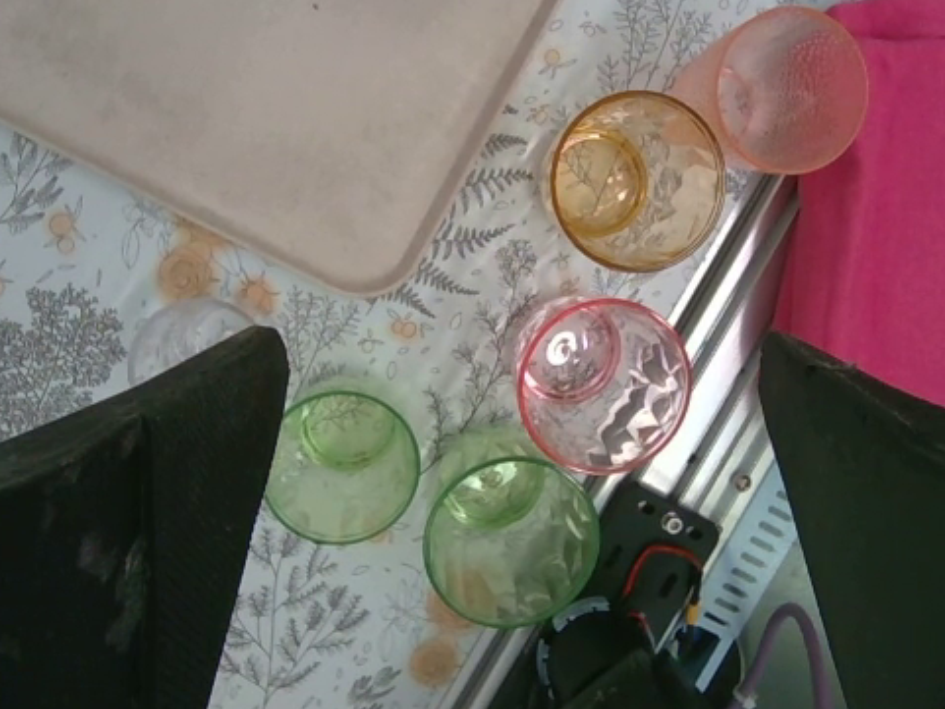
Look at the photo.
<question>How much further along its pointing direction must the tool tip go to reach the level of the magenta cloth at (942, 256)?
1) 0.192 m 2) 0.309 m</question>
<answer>1</answer>
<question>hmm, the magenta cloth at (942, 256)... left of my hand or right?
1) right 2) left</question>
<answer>1</answer>
